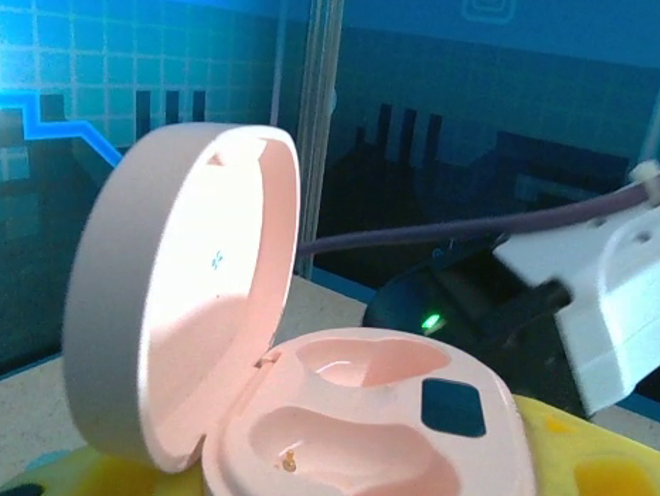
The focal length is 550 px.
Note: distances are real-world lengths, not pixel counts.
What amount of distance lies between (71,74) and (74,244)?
0.19m

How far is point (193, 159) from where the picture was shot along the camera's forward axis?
0.214 ft

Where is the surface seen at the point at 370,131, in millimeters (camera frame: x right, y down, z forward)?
(65, -185, 868)

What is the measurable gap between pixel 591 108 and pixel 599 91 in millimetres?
23

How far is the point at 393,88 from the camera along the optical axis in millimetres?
827

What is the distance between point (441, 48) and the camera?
769mm

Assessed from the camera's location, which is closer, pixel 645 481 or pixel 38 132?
pixel 645 481

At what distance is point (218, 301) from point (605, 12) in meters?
0.71

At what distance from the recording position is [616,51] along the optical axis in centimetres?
64.1

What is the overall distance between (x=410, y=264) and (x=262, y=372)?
31.82 inches

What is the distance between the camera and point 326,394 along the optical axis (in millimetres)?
80

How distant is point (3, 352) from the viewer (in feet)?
2.06

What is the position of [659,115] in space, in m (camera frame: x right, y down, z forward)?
(0.396, -0.159, 0.631)

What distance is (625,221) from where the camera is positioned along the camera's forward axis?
192mm

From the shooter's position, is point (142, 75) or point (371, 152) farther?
point (371, 152)

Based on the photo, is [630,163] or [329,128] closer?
[630,163]

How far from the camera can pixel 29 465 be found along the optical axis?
1.548 ft

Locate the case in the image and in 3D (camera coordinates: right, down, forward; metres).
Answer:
(378, 451), at (0.006, 0.026, 0.072)
